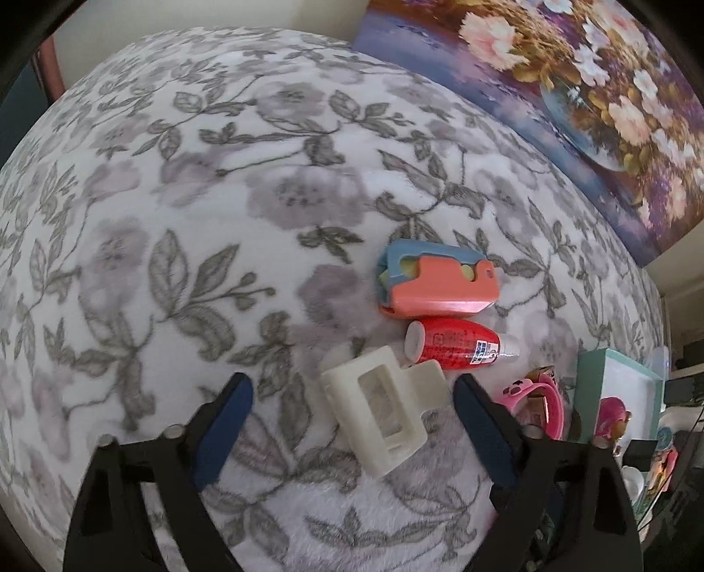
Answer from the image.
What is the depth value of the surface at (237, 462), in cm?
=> 10.8 centimeters
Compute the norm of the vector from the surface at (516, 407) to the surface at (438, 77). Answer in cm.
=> 35.6 centimeters
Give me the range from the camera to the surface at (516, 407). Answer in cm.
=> 14.8 centimeters
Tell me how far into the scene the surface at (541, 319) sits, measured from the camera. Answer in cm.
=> 17.0 centimeters
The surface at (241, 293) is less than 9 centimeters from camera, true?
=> Nope
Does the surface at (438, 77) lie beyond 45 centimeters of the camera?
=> Nope
